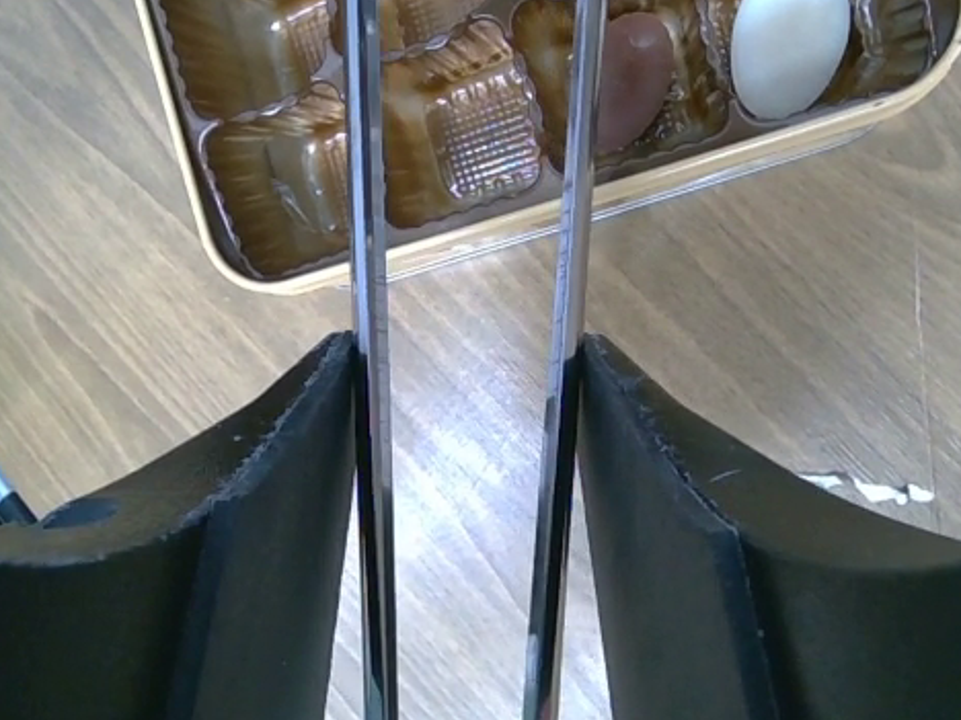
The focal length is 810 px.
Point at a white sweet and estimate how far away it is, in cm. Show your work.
Location: (793, 17)
Endpoints: (734, 34), (849, 34)
Apparent span = 849 - 734 = 115 px
Real span: about 2.8 cm
Distance from the camera = focal length * real span / apparent span = 810 * 2.8 / 115 = 19.7 cm
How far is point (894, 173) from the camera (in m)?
0.215
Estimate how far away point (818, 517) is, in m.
0.069
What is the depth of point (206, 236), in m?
0.205
